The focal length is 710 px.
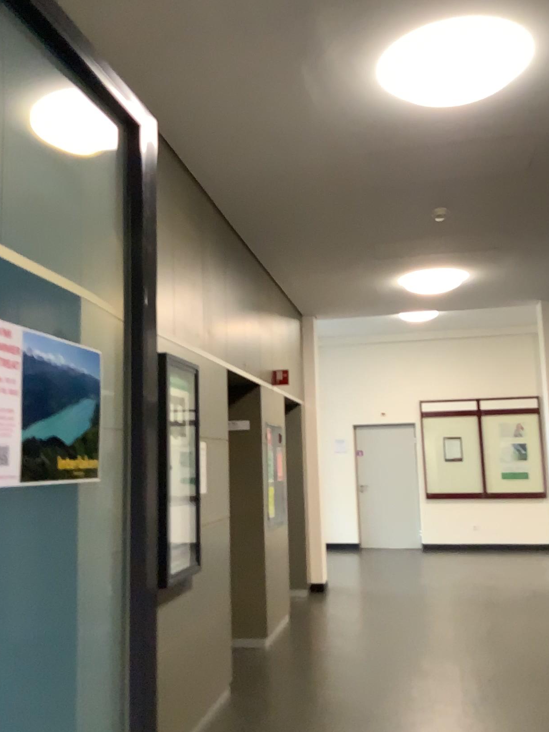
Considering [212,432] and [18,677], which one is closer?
[18,677]

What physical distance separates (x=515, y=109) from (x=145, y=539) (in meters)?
2.80

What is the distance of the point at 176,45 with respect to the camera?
2862 millimetres

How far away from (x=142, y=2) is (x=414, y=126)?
1.54 metres

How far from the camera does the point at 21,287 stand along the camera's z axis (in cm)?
135

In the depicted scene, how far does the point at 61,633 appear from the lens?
142cm

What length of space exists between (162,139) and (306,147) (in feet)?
2.48

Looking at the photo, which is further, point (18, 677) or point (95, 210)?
point (95, 210)

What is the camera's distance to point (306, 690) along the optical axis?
4.34 metres

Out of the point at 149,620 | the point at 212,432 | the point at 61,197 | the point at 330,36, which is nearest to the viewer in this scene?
the point at 61,197

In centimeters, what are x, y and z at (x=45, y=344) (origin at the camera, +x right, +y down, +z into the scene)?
(-46, -4, 141)

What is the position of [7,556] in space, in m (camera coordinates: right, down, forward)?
(-0.48, 0.34, 1.26)

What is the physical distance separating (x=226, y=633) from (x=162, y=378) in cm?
211

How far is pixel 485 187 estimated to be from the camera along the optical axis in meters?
4.38

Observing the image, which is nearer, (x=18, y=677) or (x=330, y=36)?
(x=18, y=677)

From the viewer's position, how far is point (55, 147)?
2.46m

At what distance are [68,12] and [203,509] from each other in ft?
8.79

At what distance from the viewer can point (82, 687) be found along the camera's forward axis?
149 centimetres

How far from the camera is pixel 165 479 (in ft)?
10.2

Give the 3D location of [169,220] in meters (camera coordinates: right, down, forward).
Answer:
(-0.57, -0.78, 3.83)

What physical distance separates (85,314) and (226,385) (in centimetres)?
319

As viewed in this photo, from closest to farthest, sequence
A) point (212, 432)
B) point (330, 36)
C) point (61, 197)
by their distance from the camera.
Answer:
point (61, 197), point (330, 36), point (212, 432)

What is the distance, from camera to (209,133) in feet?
11.9
